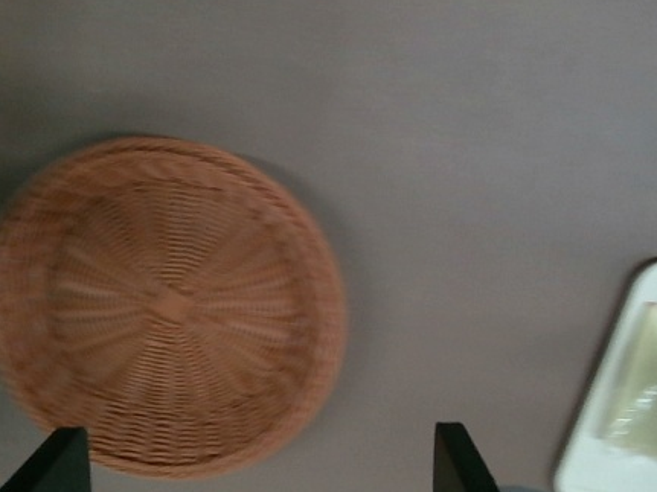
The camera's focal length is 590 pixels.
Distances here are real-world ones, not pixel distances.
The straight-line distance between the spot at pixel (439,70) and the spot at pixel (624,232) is 22.4 cm.
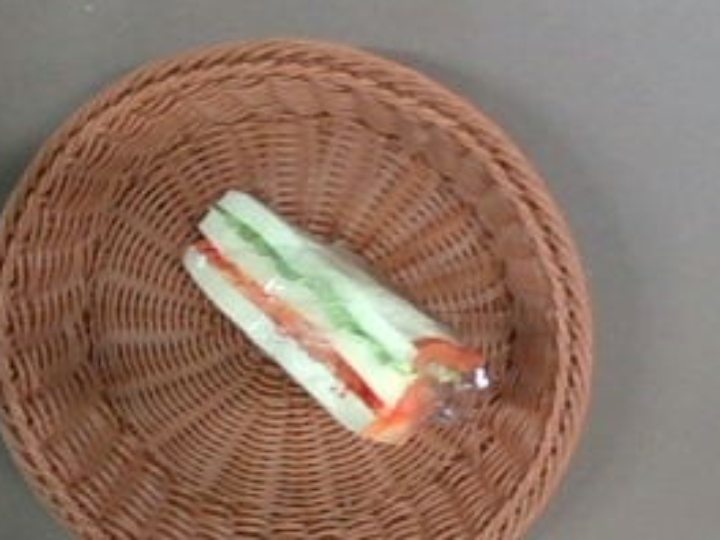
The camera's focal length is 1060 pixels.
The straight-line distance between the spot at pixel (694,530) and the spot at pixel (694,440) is 5.2 cm.
